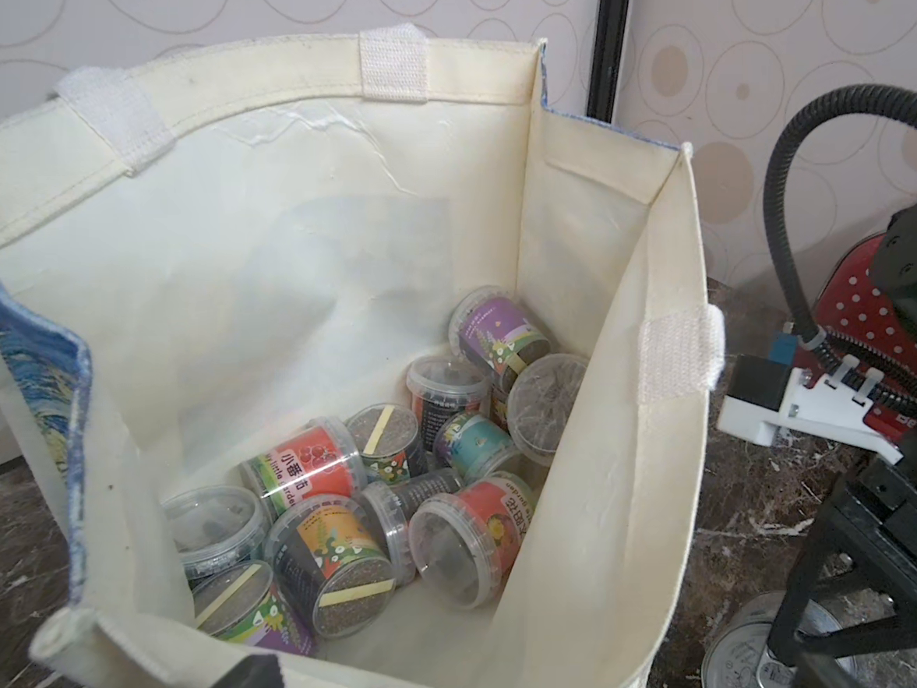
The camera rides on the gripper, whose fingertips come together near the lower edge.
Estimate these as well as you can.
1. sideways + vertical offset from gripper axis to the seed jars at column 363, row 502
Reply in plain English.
Shift 118 mm left and 140 mm down.
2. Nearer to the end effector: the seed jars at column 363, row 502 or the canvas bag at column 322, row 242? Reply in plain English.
The nearer one: the seed jars.
